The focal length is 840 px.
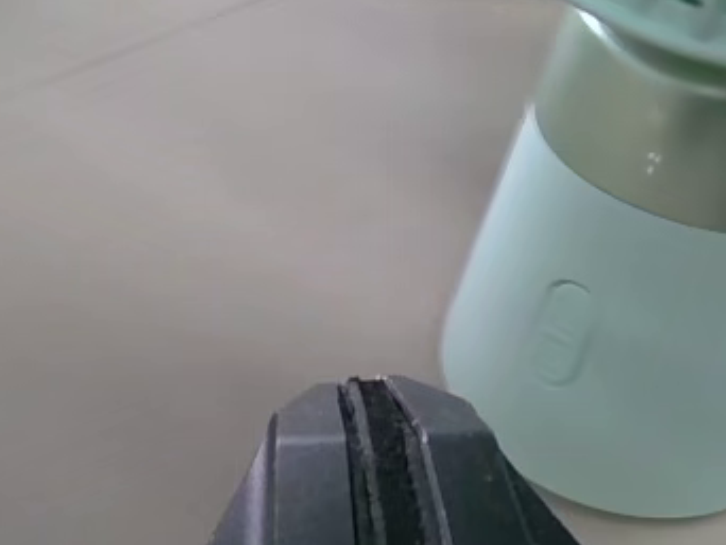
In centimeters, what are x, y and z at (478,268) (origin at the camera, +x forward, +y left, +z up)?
(17.9, -2.4, 0.1)

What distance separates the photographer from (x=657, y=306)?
148 mm

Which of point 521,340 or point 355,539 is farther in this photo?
point 521,340

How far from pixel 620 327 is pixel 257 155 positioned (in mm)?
136

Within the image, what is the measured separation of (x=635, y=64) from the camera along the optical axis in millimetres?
139

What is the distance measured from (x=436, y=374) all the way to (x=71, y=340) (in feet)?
0.274

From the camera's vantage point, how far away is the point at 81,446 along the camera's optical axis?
0.164m

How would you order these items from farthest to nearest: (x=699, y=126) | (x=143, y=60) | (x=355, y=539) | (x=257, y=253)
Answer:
(x=143, y=60), (x=257, y=253), (x=699, y=126), (x=355, y=539)

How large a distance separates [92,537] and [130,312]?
0.063m

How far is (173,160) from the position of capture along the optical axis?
9.81 inches

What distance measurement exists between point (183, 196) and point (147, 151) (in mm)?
26

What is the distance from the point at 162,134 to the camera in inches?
10.22

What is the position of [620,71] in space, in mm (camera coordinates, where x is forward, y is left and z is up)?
(141, -42, 32)

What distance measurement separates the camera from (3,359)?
0.181 metres

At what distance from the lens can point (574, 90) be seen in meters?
0.151

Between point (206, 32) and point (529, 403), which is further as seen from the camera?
point (206, 32)

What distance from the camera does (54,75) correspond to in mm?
285

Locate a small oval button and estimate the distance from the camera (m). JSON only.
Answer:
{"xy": [561, 329], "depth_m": 0.158}
